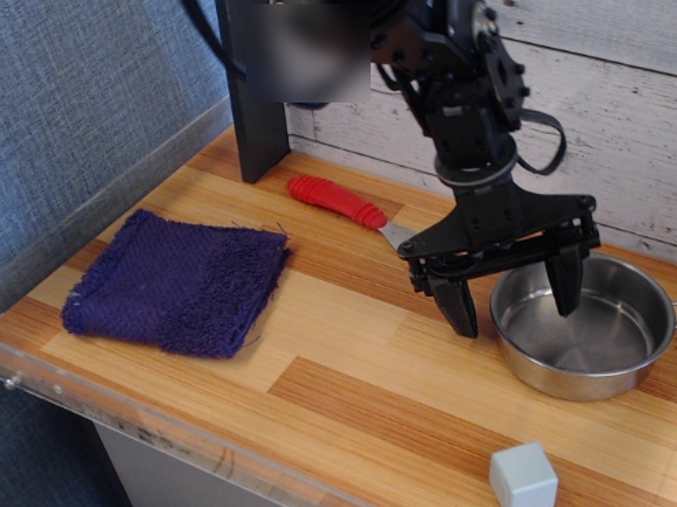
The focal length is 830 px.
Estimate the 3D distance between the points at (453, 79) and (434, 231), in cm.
10.6
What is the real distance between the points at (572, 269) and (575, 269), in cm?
0.1
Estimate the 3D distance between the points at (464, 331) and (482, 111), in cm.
13.9
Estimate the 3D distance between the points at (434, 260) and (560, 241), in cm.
6.6
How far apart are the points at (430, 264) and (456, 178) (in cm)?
6.3
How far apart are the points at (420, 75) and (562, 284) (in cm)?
15.0
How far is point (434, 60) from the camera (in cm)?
31.6
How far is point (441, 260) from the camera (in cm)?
43.4
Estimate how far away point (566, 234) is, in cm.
42.6
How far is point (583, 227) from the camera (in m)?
0.428
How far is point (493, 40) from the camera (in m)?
0.337
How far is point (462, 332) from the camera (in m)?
0.461
